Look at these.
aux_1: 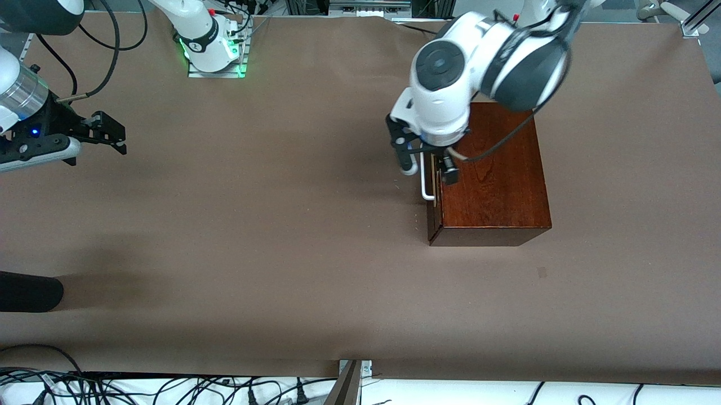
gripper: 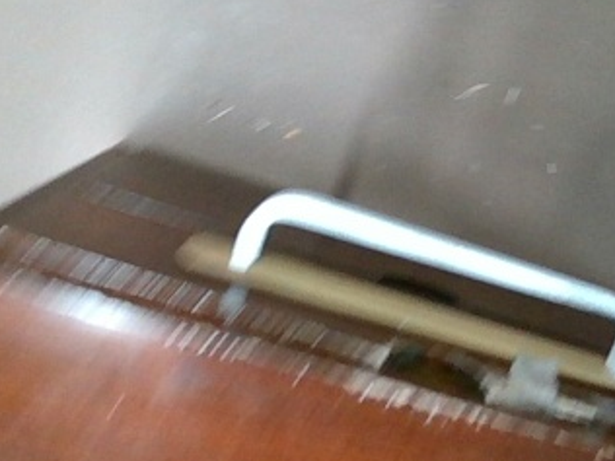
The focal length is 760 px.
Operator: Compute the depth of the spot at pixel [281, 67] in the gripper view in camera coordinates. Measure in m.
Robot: around 0.426 m
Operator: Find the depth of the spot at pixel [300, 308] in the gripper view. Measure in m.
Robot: around 0.273 m
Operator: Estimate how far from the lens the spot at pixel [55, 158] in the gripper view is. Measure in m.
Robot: around 0.446 m
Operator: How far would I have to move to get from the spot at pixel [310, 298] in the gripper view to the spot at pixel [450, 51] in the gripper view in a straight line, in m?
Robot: around 0.202 m
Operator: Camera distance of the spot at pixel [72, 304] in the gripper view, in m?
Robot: around 0.240 m
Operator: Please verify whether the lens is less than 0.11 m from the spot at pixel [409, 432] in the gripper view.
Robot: no
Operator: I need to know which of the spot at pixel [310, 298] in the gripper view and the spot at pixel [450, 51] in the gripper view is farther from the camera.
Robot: the spot at pixel [450, 51] in the gripper view
